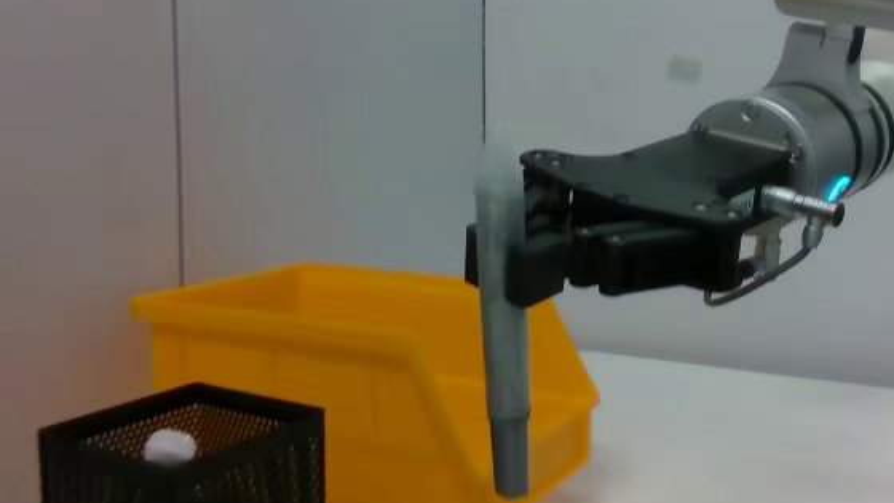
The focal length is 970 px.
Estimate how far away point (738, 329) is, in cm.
88.4
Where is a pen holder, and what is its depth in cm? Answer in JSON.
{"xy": [184, 491], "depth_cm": 31.0}
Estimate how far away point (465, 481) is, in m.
0.441
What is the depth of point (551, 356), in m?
0.558
